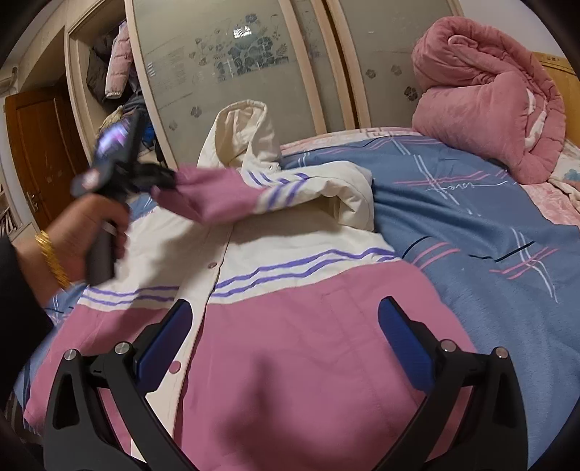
Is point [194, 228] located more distant from the camera compared to point [305, 191]?
A: No
B: Yes

B

Is point [172, 141] located more distant from the camera compared to point [128, 309]?
A: No
B: Yes

B

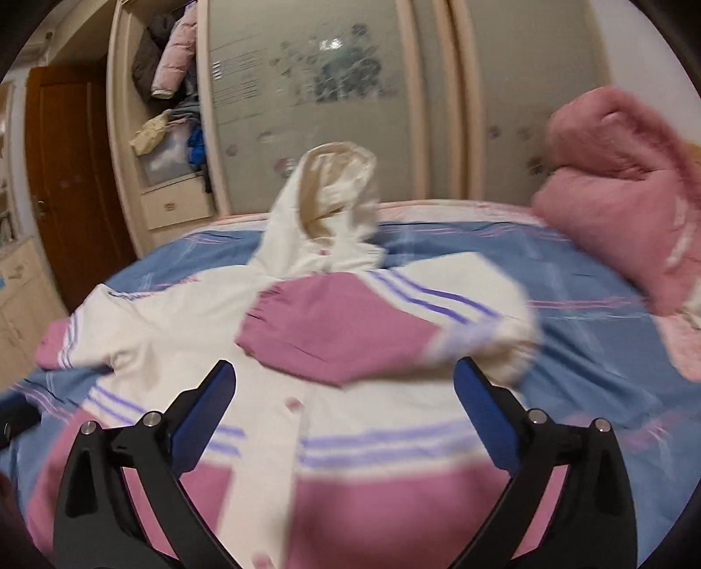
Is point [181, 154] located more distant from the camera compared to point [265, 406]?
A: No
B: Yes

B

Is point [525, 194] located more distant from the camera compared to point [248, 373]?
A: Yes
B: No

A

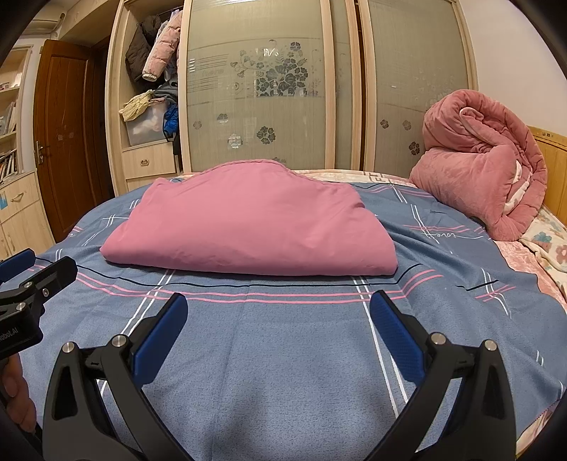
Is point [456, 221] located more distant from the camera compared to point [342, 146]?
A: No
B: Yes

A

Is point [319, 255] located more distant from the camera compared to point [421, 167]?
A: No
B: Yes

A

